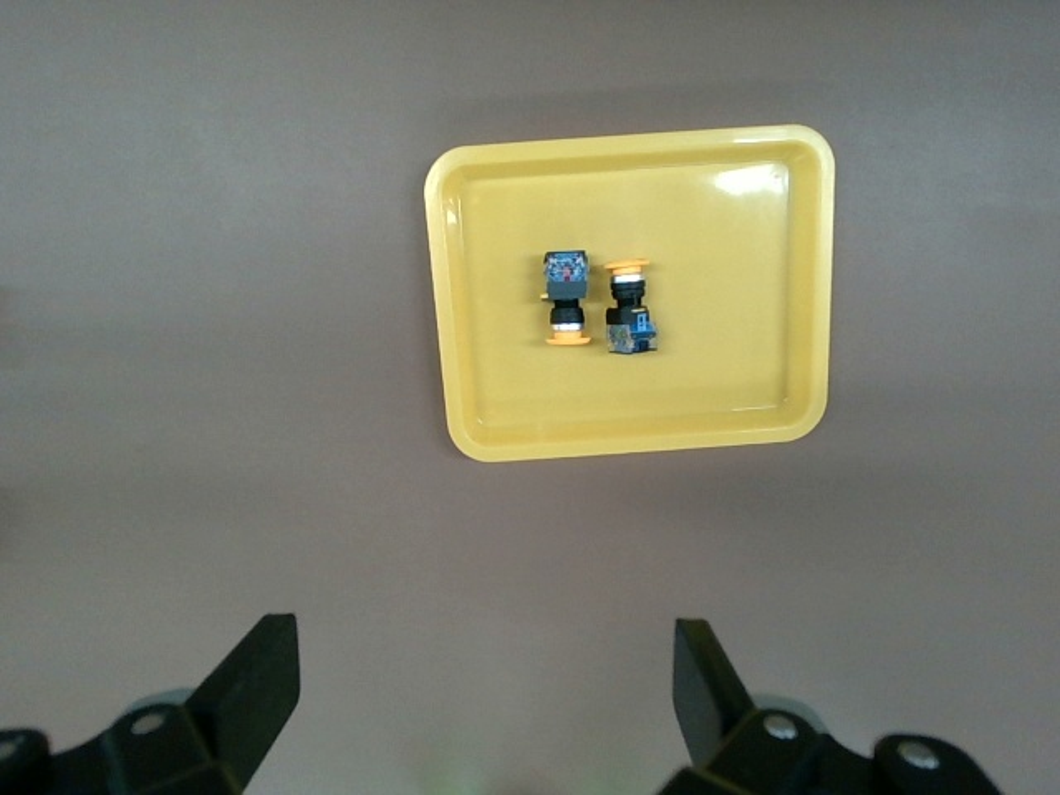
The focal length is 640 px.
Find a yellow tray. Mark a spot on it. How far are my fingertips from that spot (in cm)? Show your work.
Where the fingertips would meet: pixel (492, 633), depth ≈ 16.4 cm
Yellow tray: pixel (630, 434), depth ≈ 57.1 cm
Ahead = object depth - fingertip depth = 57.1 - 16.4 = 40.7 cm
Right of the fingertips ≈ 9.6 cm
Down from the fingertips ≈ -2.9 cm
Distance = sqrt(ahead^2 + right^2 + down^2) = sqrt(40.7^2 + 9.6^2 + (-2.9)^2) = 41.9 cm
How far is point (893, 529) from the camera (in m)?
0.614
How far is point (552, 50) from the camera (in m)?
0.516
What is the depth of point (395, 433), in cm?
58.8
